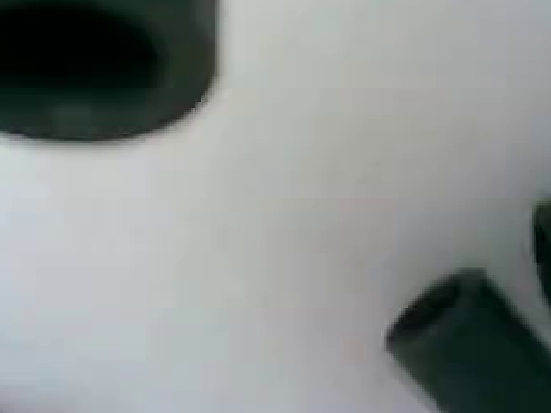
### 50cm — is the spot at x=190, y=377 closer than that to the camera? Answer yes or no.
Yes

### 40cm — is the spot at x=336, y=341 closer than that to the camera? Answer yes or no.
Yes

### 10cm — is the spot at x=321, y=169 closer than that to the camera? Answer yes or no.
No

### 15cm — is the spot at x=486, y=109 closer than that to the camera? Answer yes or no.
No

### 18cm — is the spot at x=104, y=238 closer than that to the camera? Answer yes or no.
No

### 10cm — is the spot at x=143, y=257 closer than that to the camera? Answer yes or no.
No

